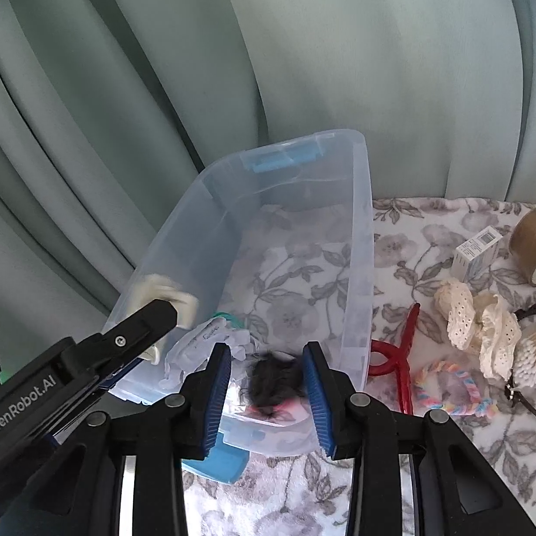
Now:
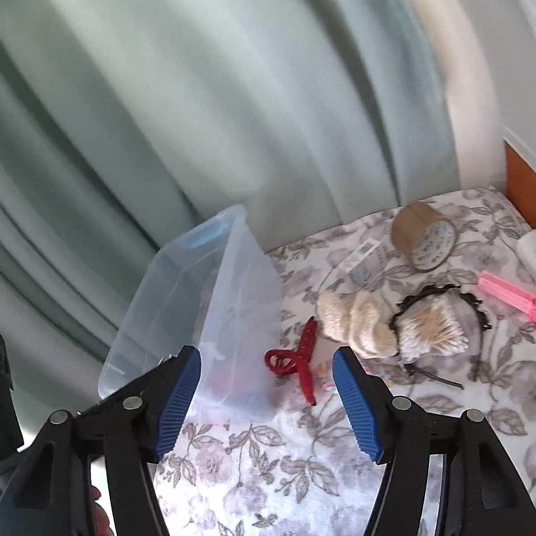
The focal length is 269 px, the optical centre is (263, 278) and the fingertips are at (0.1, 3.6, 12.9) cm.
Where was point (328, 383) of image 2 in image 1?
[429, 399]
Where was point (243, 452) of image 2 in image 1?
[295, 468]
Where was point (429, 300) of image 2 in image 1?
out of view
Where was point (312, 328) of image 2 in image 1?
[414, 318]
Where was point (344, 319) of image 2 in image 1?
[473, 323]
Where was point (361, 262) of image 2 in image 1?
[482, 253]
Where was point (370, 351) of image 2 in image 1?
[495, 370]
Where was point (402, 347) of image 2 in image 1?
[517, 371]
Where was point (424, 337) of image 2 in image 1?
out of view
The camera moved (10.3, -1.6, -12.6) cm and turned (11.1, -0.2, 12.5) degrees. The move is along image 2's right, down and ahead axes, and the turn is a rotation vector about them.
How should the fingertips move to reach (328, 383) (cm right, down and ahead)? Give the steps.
In image 1: (429, 399)
Lens distortion: too large to triangulate
Depth by eye ~ 30.2 cm
Right of the camera ~ 7.9 cm
Down from the camera ~ 12.8 cm
Offset = (right, down, depth) - fingertips = (7.9, 12.8, 30.2) - (0.1, 3.6, 12.9) = (7.8, 9.2, 17.3) cm
Between the fingers? no
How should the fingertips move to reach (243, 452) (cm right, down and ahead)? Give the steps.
In image 1: (295, 468)
Lens distortion: too large to triangulate
Depth by eye ~ 30.2 cm
Right of the camera ~ -2.6 cm
Down from the camera ~ 23.1 cm
Offset = (right, down, depth) - fingertips = (-2.6, 23.1, 30.2) - (0.1, 3.6, 12.9) = (-2.7, 19.5, 17.3) cm
Between the fingers? no
